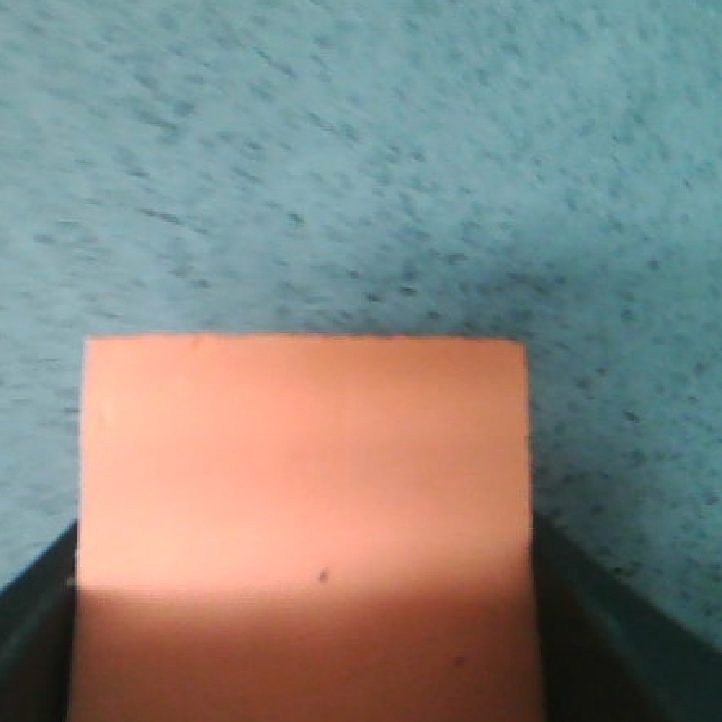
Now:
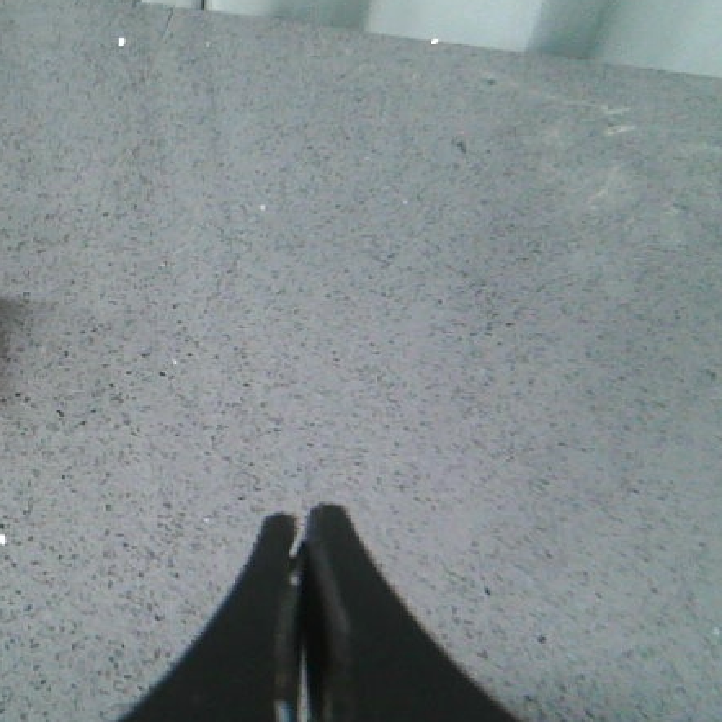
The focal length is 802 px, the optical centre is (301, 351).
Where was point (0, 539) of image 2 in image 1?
out of view
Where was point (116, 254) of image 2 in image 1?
out of view
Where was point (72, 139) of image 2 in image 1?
out of view
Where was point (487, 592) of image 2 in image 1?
out of view
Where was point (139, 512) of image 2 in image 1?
out of view
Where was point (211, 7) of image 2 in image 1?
out of view
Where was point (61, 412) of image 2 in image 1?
out of view
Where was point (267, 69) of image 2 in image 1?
out of view
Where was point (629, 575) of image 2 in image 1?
out of view
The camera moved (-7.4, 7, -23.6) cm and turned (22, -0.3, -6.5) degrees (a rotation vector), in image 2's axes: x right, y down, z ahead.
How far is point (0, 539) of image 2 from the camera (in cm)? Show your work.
Same point in image 1: out of view, so can't triangulate
Estimated depth ≈ 33.1 cm
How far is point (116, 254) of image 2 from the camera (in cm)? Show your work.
Same point in image 1: out of view, so can't triangulate
Estimated depth ≈ 43.1 cm
